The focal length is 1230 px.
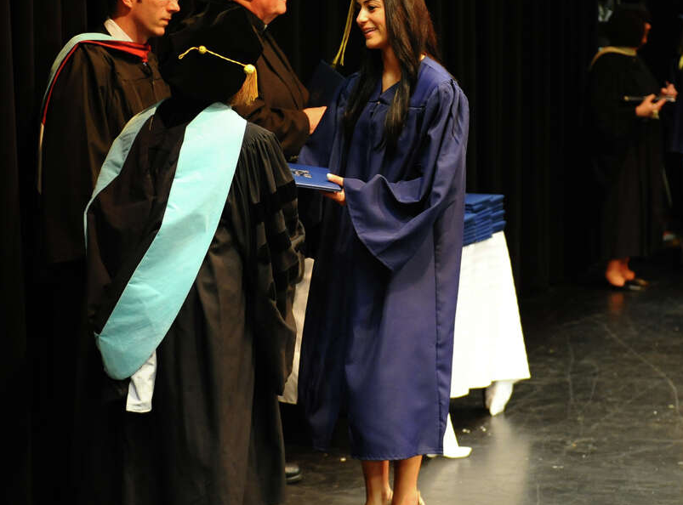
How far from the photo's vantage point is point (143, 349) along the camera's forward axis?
2673 millimetres

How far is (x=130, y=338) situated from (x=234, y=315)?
24 cm

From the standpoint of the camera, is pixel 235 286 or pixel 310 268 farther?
pixel 310 268

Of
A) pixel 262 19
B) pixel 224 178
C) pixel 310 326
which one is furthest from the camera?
pixel 262 19

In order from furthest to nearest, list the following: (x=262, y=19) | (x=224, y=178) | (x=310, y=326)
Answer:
(x=262, y=19) > (x=310, y=326) > (x=224, y=178)

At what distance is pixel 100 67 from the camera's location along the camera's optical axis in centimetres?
341

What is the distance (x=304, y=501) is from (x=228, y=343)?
1191 mm

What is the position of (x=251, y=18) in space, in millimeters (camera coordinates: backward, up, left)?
(-2985, 564, 216)

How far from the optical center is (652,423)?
454 centimetres

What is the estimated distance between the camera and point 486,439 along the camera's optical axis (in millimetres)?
4444

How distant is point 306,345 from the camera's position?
10.7 ft

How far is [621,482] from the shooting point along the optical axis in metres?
3.87

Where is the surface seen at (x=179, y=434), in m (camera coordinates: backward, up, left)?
(-2.71, -0.40, 0.35)

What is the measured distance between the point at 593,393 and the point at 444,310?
2.07m

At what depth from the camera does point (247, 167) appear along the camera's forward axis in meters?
2.75

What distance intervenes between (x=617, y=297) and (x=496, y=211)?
9.87 feet

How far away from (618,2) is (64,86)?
23.5 feet

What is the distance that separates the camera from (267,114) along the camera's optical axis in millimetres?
3756

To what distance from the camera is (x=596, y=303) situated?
720 cm

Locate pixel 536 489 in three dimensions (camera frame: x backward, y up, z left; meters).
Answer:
(-3.84, -0.75, -0.61)

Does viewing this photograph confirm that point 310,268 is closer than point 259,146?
No

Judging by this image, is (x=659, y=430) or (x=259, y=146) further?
(x=659, y=430)

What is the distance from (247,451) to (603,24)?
6226 mm
